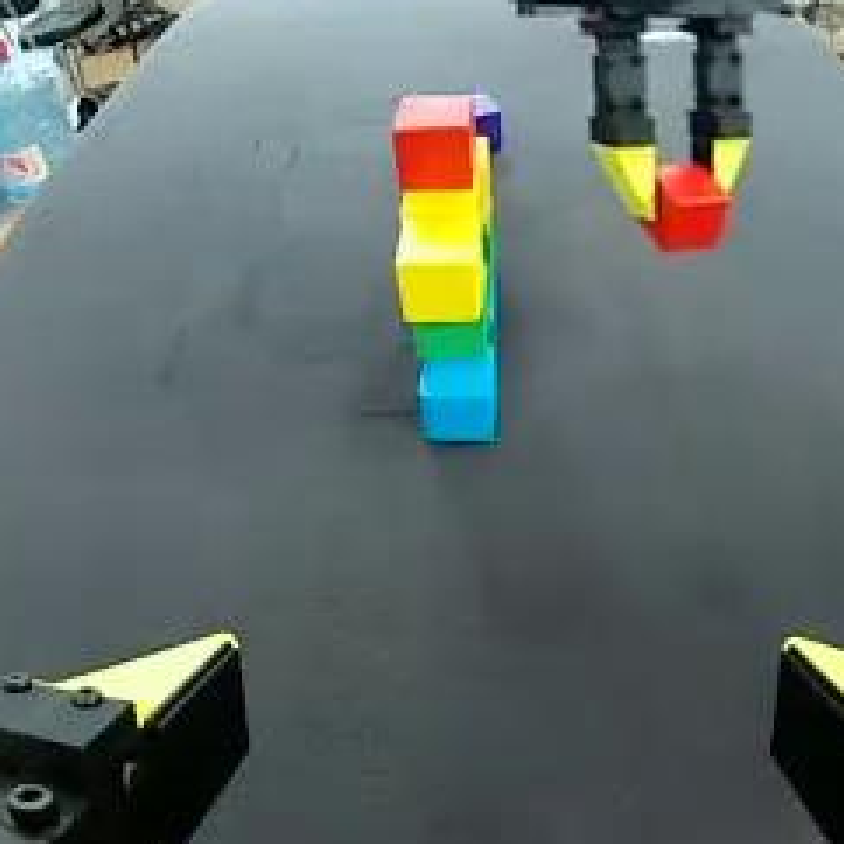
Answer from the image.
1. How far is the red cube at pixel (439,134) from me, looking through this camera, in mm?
It's about 280 millimetres away.
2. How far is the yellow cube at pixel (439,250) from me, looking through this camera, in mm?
It's about 277 millimetres away.
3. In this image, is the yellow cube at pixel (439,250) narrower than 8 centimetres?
yes
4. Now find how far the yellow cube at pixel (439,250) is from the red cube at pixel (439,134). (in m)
It comes to 0.05 metres.
